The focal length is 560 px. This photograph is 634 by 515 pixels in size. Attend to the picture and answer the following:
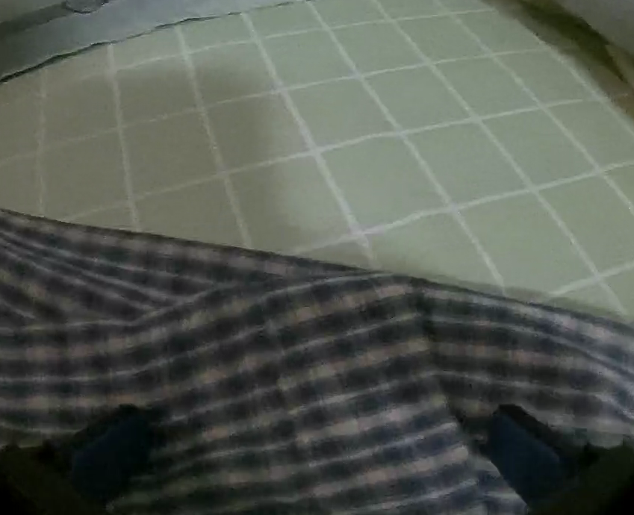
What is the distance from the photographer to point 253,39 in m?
0.260

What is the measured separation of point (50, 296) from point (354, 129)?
132 millimetres

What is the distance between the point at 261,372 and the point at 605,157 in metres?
0.171

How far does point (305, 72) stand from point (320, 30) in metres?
0.038

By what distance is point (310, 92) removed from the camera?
0.235m

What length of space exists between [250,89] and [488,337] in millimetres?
151

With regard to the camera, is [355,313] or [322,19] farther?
[322,19]

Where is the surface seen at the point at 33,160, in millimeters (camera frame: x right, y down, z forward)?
(-120, -42, 213)

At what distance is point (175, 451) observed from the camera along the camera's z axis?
13.8cm

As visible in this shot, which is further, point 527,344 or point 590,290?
point 590,290

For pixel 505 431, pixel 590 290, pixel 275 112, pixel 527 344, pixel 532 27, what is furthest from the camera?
pixel 532 27

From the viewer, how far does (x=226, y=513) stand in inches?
4.96

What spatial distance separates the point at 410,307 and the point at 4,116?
0.208 m

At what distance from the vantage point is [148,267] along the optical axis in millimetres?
175

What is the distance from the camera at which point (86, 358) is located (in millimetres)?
153

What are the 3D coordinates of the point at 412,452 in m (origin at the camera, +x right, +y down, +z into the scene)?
(0.024, 0.050, 0.136)

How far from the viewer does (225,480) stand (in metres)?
0.134

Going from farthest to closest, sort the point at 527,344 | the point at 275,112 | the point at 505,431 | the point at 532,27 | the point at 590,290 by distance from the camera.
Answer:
1. the point at 532,27
2. the point at 275,112
3. the point at 590,290
4. the point at 527,344
5. the point at 505,431

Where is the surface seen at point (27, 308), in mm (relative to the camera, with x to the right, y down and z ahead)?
(-94, 16, 163)

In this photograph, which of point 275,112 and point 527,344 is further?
point 275,112

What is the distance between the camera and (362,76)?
0.243 m

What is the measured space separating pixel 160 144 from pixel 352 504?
156 mm

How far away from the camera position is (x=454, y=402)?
0.146 meters
